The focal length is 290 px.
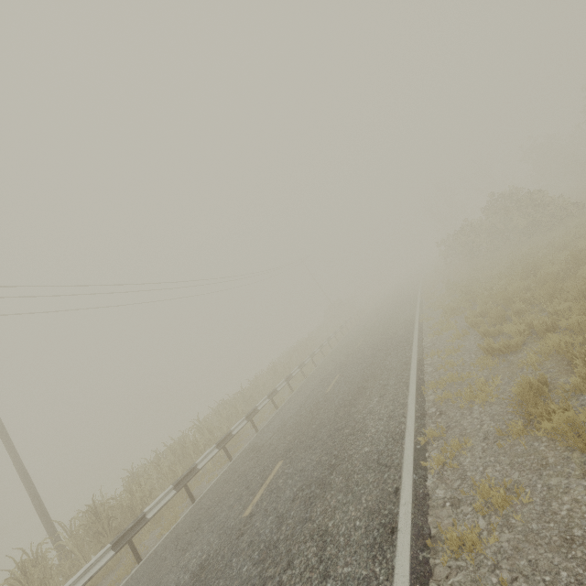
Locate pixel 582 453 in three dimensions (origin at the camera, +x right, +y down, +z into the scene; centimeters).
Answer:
(338, 187, 342)

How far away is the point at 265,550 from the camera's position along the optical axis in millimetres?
4684

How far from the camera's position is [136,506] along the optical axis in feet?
31.8

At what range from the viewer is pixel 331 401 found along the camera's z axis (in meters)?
9.94

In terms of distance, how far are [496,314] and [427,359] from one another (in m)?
2.31

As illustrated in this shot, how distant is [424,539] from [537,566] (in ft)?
3.74

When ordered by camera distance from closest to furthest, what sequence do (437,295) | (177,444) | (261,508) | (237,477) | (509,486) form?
(509,486)
(261,508)
(237,477)
(177,444)
(437,295)

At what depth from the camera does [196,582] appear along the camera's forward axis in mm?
4930

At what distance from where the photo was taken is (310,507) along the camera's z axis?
5078 millimetres

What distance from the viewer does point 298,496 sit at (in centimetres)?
561

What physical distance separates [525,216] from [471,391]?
49.9ft

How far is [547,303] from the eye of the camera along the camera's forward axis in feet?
25.0

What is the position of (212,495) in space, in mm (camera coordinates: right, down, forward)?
(-2309, 5846, 8445)

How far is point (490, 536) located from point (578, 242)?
12.2m

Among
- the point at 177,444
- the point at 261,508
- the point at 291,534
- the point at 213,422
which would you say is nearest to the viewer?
the point at 291,534

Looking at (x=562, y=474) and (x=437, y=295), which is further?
(x=437, y=295)

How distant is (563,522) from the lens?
2.88 metres

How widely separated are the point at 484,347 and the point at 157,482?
13.5 m

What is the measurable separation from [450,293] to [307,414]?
10.8 m

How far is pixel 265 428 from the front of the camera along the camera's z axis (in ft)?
39.4

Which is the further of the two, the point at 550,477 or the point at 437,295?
the point at 437,295

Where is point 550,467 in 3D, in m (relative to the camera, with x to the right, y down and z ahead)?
(3.07, 2.08, 3.49)

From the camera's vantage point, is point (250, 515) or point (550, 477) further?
point (250, 515)
